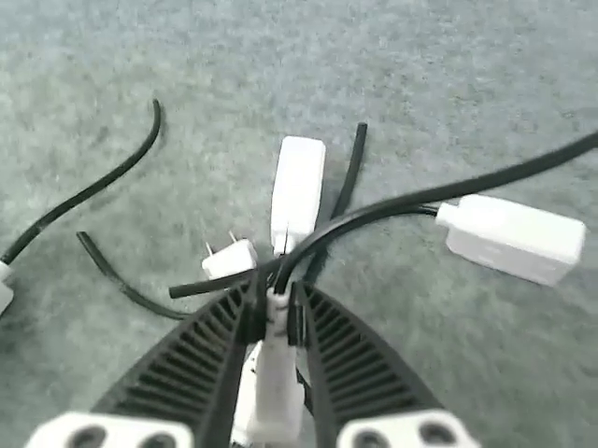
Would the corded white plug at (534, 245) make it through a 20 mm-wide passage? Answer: no
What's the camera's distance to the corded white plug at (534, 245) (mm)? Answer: 172 mm
